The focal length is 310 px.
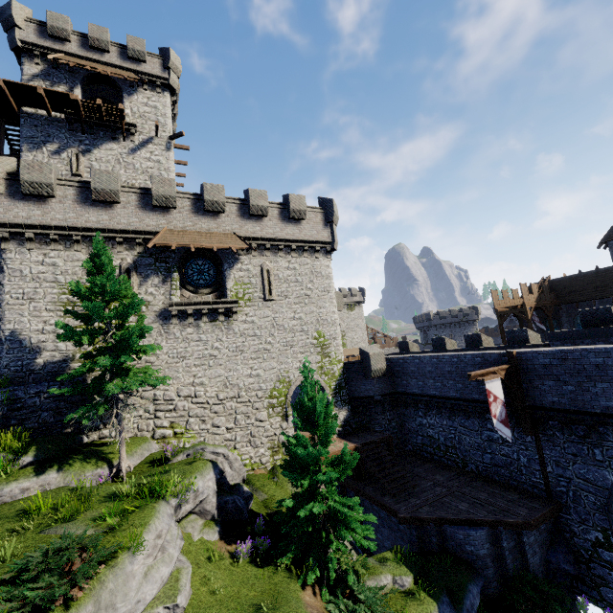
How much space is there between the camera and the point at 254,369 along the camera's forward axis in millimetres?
20016

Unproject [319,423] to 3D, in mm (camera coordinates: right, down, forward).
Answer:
(558, 5066, 13234)

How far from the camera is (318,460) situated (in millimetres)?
11938

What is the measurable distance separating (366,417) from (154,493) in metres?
15.7

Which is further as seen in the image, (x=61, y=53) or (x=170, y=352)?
(x=61, y=53)

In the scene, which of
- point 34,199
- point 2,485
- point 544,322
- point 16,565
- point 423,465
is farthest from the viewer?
point 544,322

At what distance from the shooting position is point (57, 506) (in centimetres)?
1023

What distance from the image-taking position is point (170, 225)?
18906mm

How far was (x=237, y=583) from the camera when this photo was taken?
1008 centimetres

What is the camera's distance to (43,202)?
16.3 meters

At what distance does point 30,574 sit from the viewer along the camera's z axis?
6.76 m

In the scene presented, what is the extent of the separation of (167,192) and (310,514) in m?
18.5

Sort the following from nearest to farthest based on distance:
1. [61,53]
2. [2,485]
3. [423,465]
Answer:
1. [2,485]
2. [423,465]
3. [61,53]

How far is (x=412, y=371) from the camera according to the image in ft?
69.9

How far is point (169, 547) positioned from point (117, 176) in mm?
18219

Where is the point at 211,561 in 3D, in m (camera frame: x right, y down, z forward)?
(-3.29, 8.82, 10.59)

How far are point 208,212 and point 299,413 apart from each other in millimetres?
14217

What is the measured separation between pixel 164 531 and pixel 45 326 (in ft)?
41.2

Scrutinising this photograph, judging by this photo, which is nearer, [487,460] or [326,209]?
[487,460]

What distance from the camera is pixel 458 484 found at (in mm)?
16906

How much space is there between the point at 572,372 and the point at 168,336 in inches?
796

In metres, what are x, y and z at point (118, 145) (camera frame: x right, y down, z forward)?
(-14.69, -12.60, 23.92)

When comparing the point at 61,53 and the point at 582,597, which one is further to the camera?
the point at 61,53
